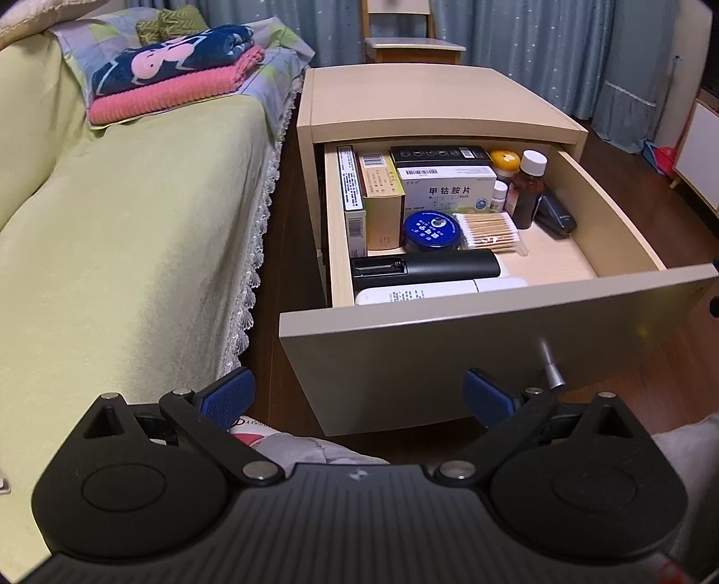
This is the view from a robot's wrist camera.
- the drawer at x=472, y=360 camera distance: 216 millimetres
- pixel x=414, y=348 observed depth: 196 millimetres
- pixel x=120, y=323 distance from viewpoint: 258 millimetres
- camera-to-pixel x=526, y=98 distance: 419 millimetres
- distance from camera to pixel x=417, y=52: 1056 millimetres
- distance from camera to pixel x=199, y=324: 351 millimetres
